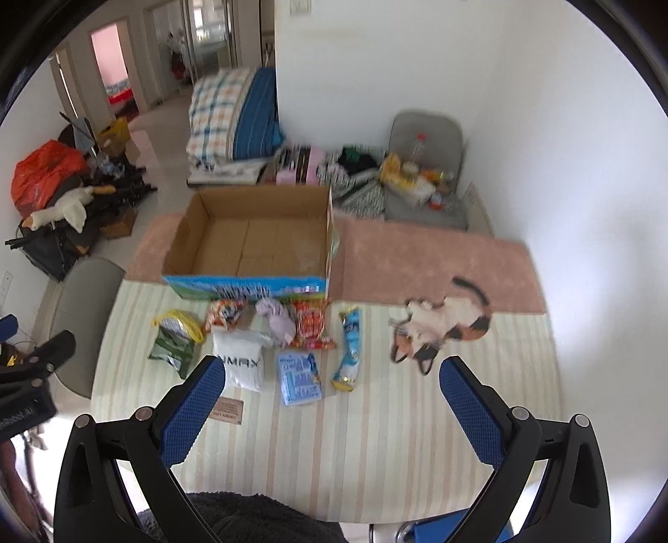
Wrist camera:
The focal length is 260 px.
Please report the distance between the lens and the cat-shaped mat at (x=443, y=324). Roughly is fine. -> 520 mm.
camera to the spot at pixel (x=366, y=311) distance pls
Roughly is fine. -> 526 mm.
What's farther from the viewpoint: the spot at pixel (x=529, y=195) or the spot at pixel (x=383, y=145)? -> The spot at pixel (x=383, y=145).
